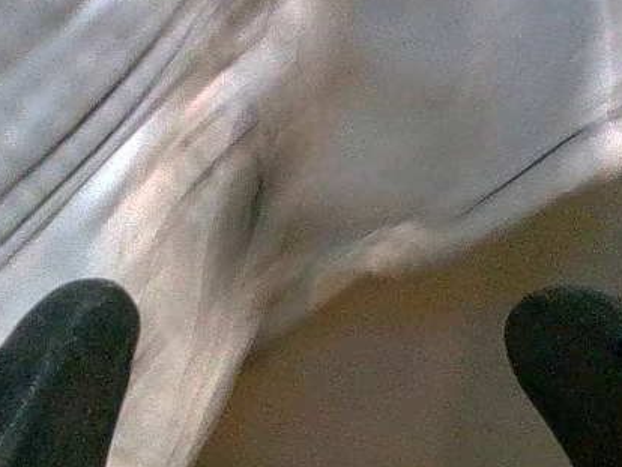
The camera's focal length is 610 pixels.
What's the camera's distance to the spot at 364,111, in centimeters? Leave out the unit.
22.6
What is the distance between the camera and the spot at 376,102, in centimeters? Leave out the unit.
22.5
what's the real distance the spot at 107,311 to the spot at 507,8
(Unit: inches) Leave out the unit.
7.0
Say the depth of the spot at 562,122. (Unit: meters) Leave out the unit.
0.220
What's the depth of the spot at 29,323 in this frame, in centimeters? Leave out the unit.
7.8
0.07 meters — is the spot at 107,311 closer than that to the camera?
no
